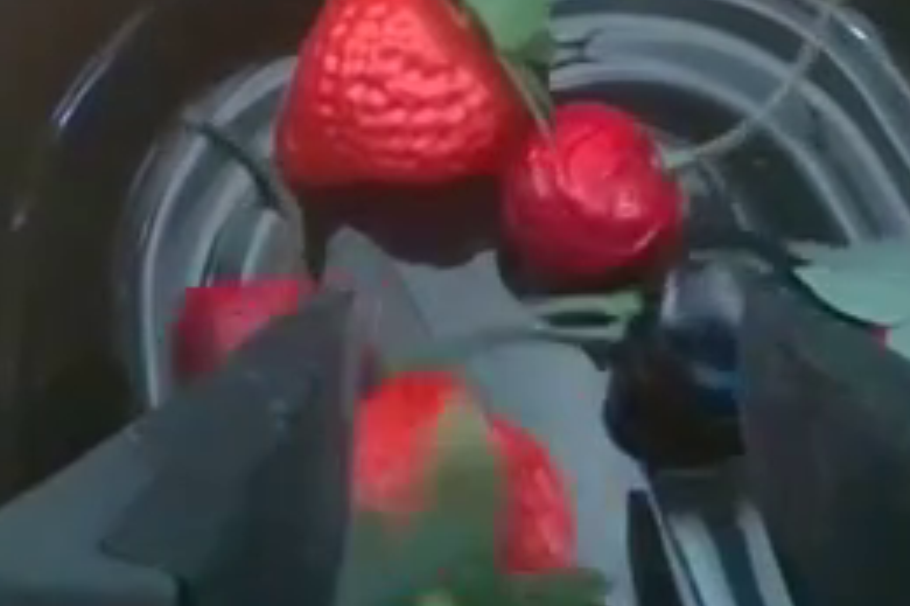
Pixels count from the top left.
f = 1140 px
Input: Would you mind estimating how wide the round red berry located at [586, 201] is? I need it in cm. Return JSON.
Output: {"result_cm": 2.2}
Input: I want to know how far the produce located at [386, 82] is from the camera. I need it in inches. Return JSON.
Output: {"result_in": 5.7}
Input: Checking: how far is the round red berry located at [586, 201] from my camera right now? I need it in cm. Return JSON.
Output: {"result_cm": 14.3}
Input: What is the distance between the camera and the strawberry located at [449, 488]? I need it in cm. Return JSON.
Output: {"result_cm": 12.6}
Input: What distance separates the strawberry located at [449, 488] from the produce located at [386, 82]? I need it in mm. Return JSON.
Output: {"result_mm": 50}
